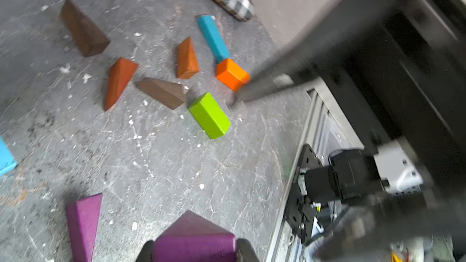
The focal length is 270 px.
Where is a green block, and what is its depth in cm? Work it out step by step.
Location: (206, 112)
Edge pixels: (198, 100), (224, 134)
Size in the image = √((224 - 198)² + (134 - 100)²) = 43 px
Real size ≈ 6.2 cm
Depth = focal length × real size / size in the image = 270 × 6.2 / 43 = 38.9 cm
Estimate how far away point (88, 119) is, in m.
0.299
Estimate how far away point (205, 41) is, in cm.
49.6
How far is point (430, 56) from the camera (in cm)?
10.7
